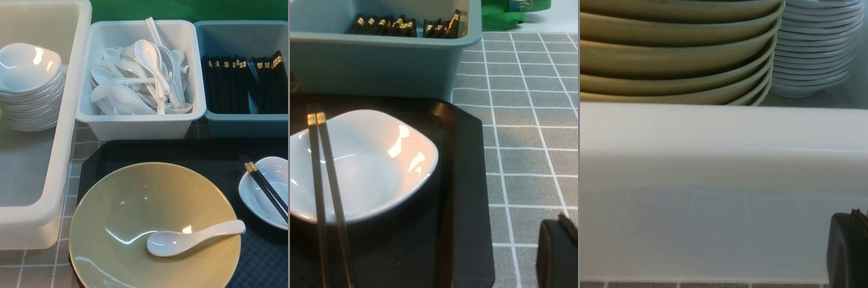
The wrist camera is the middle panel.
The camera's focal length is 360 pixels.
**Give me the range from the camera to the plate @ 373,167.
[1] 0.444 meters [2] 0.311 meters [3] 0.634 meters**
[2] 0.311 meters

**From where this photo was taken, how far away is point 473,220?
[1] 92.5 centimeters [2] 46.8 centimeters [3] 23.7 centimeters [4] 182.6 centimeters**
[3] 23.7 centimeters

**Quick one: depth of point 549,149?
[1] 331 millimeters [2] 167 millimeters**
[1] 331 millimeters

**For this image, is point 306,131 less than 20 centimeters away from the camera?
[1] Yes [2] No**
[2] No

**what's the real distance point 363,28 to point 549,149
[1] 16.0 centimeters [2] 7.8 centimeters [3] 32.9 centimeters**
[3] 32.9 centimeters

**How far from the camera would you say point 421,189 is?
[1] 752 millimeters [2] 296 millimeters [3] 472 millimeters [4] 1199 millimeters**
[2] 296 millimeters

